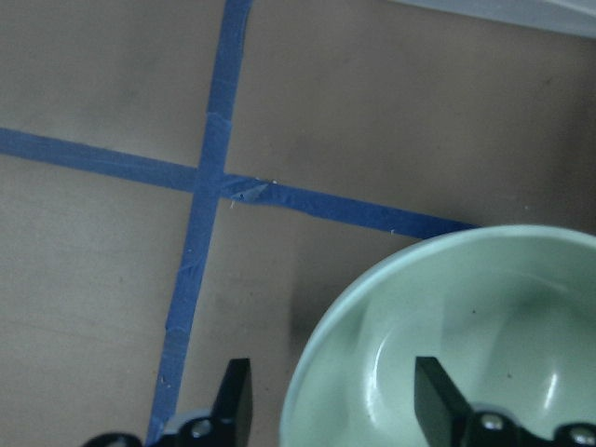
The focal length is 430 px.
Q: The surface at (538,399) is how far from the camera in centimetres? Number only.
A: 17.7
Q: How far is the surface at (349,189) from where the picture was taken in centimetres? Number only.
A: 17.5
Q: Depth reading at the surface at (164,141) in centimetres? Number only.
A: 17.1
